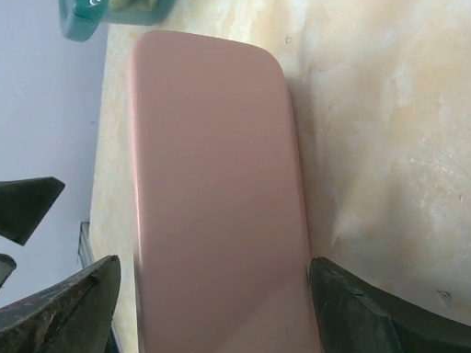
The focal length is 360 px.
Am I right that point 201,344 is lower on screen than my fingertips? Yes.
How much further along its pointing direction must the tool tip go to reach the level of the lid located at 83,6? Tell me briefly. 8.2 inches ahead.
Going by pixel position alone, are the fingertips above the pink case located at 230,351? Yes.
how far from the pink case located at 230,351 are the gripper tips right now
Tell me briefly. Around 1.4 inches, I'd say.
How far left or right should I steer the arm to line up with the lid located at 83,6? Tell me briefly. Estimate: 4.0 inches to the left.
